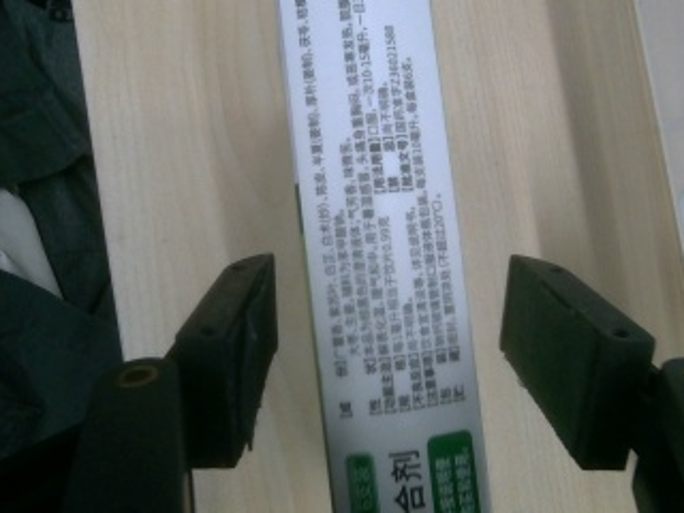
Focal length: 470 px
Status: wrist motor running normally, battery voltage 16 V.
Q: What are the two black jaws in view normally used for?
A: They are used for gripping and holding objects.
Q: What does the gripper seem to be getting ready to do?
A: Pick up a box
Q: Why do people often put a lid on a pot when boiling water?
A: A lid traps heat so the water boils faster.
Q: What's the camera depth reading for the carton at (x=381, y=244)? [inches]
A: Roughly 3 inches.
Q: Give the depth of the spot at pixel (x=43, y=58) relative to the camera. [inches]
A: Roughly 10 inches.
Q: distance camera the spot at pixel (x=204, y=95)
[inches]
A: Roughly 7 inches.
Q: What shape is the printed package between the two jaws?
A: It is a long, narrow rectangular box.
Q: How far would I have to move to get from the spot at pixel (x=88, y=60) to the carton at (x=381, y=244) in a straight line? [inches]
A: Roughly 6 inches.
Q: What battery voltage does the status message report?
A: 16 V
